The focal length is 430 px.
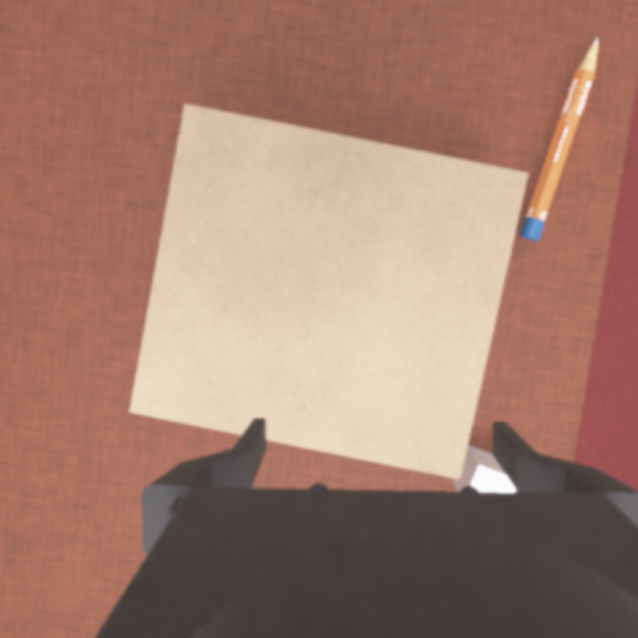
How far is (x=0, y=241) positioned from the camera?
0.26 metres

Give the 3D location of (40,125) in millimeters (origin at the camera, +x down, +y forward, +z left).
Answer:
(-115, 247, 163)

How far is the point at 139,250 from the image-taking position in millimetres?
258

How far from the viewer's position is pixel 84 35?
0.773ft

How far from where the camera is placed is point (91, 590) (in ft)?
0.99

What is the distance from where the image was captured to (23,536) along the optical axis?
29.7 centimetres

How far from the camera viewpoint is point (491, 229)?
0.617ft

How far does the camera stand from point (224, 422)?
0.21 meters

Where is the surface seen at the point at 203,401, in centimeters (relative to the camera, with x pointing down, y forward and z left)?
(3.6, 21.2, 5.3)

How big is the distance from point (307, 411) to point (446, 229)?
4.15 inches

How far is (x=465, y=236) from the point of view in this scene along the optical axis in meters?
0.19

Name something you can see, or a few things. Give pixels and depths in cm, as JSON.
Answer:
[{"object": "pencil", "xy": [560, 146], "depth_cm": 22.2}, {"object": "box", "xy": [326, 290], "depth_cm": 19.8}, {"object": "block", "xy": [482, 474], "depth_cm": 24.7}]
